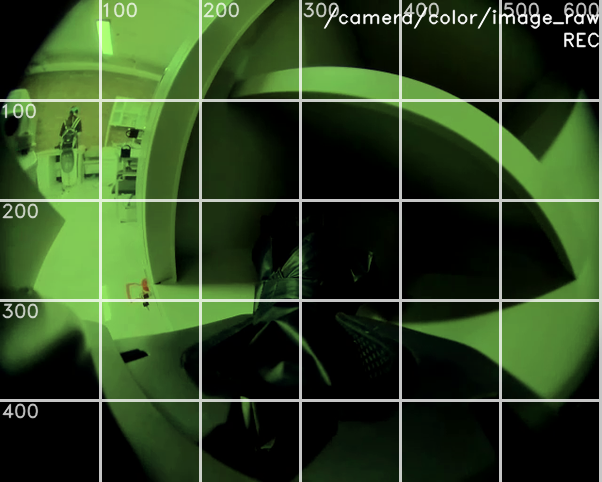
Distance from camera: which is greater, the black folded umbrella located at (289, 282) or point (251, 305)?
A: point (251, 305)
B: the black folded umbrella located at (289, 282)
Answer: A
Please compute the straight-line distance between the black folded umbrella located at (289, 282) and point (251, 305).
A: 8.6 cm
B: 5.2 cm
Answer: A
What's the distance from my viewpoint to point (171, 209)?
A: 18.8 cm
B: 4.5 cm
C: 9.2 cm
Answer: C
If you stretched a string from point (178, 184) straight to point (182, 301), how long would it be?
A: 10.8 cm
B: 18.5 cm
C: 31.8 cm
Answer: A
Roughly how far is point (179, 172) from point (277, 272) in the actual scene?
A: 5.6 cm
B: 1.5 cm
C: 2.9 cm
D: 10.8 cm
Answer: D
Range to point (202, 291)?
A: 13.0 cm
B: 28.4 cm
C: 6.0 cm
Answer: A
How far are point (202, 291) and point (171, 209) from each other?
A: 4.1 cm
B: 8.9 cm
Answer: B
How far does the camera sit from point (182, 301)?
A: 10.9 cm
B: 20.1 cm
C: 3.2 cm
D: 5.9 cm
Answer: A
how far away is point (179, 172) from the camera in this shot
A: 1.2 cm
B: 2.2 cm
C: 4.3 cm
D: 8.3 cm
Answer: D
